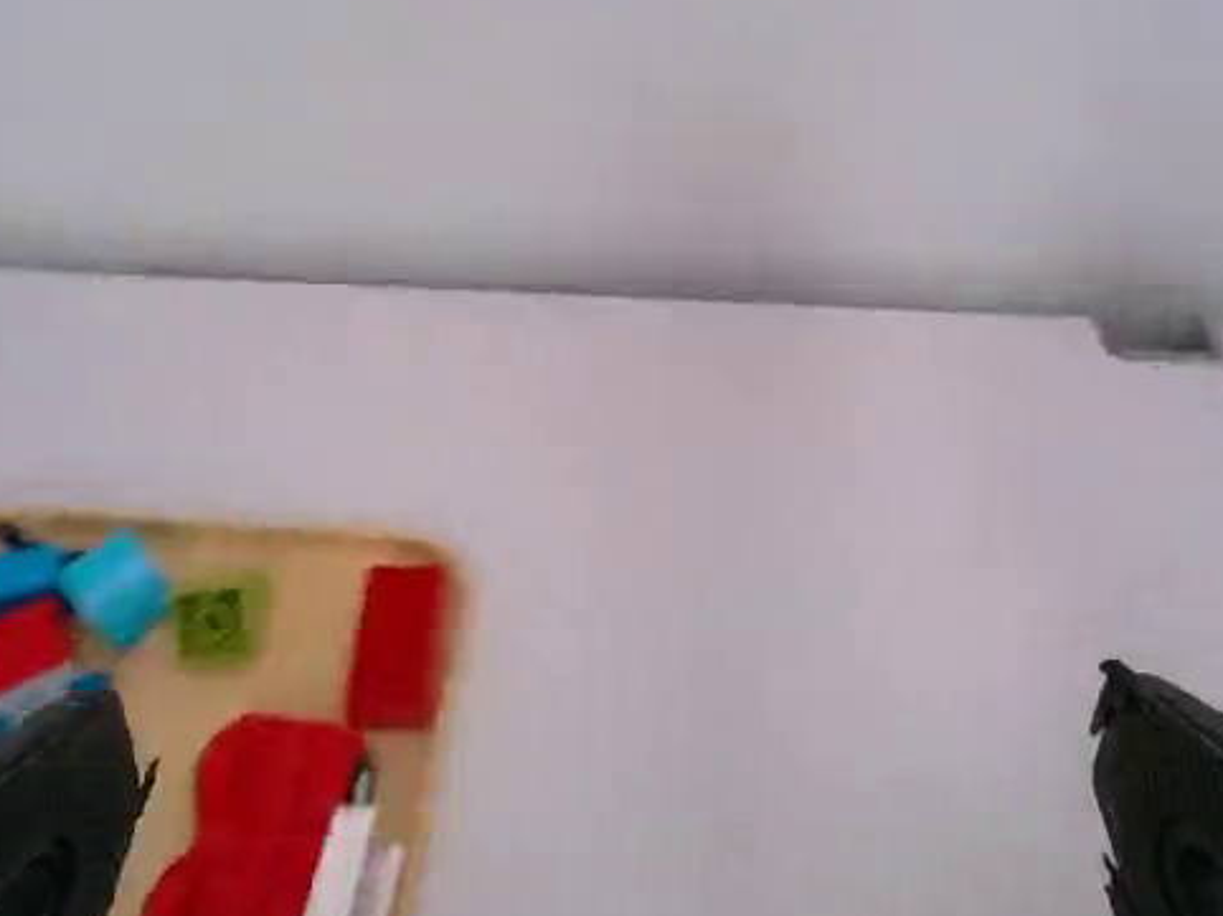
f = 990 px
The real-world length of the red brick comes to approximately 7 centimetres.
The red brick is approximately 4 centimetres in width.
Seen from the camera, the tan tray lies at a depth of 46 centimetres.
